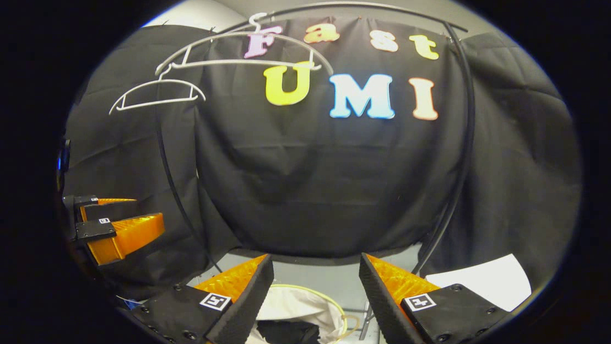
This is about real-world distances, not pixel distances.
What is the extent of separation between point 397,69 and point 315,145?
67.5cm

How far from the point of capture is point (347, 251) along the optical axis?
1035 millimetres

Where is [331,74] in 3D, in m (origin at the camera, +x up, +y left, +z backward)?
(0.586, -0.127, -0.793)

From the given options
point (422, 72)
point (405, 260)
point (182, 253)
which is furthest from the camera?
point (405, 260)

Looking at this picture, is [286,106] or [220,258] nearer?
[286,106]

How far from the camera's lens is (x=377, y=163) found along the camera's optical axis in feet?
2.777

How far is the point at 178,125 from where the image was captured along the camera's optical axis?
0.787 metres

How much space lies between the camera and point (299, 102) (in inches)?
33.25

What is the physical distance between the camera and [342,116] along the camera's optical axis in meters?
0.826

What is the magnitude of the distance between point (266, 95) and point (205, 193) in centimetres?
73.1

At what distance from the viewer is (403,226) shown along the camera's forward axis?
974 millimetres

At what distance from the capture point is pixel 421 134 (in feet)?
2.497

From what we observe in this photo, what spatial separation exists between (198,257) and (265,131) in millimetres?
1032

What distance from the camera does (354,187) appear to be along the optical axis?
892 mm

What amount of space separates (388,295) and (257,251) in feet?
4.029

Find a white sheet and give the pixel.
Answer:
(485, 281)

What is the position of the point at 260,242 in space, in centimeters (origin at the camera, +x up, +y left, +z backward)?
(-50.4, 29.5, -102.5)

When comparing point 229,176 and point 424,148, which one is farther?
point 229,176

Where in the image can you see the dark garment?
(289, 334)
